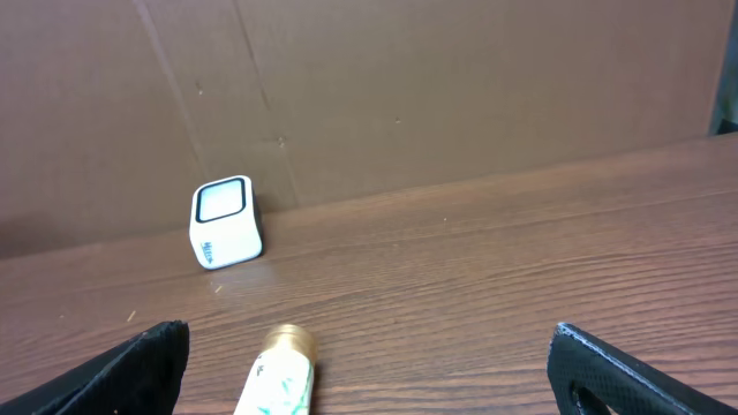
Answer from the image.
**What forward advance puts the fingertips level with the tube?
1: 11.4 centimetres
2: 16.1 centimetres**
1

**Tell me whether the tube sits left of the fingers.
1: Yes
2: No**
1

